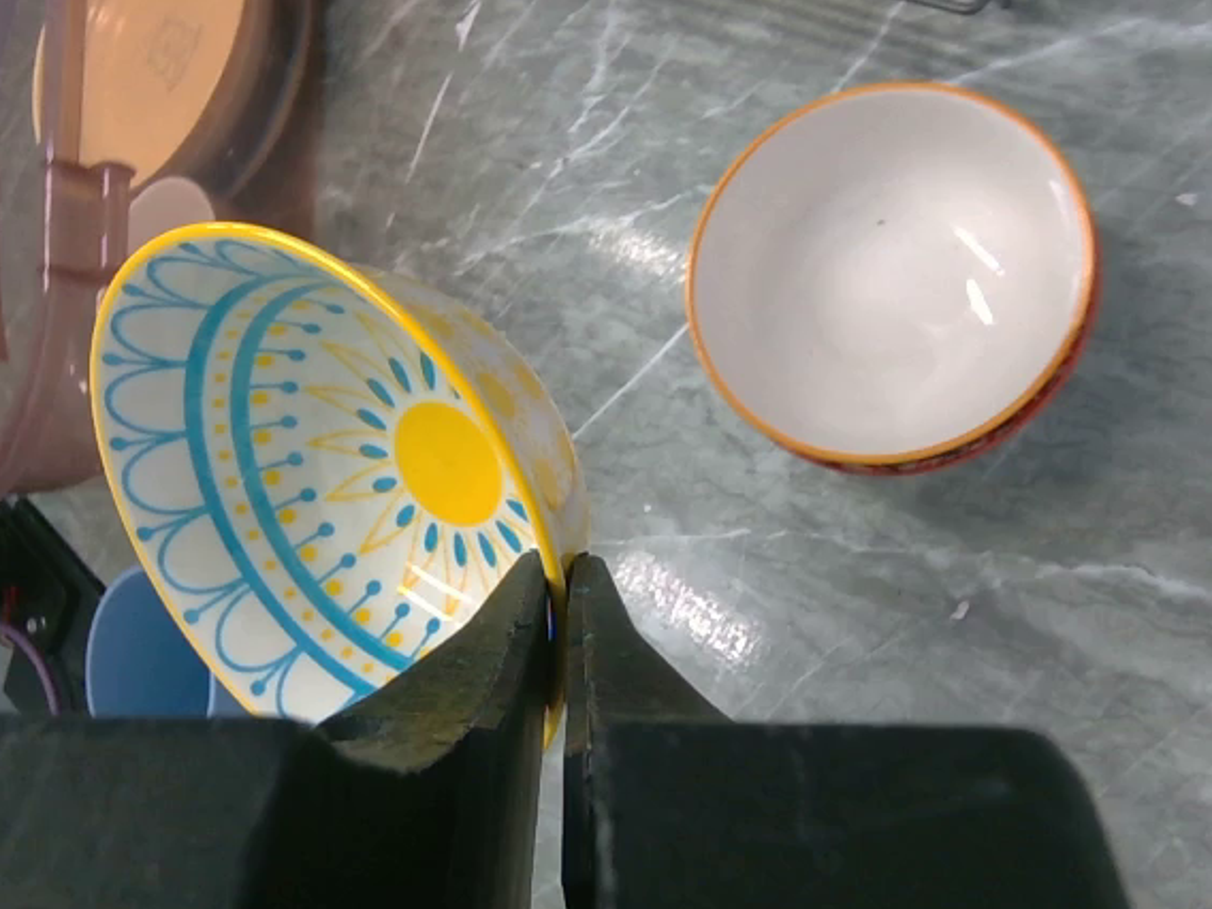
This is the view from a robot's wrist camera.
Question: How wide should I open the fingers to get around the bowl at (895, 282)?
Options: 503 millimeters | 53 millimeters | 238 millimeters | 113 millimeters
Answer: 113 millimeters

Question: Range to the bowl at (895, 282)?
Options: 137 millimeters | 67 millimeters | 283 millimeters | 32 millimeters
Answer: 283 millimeters

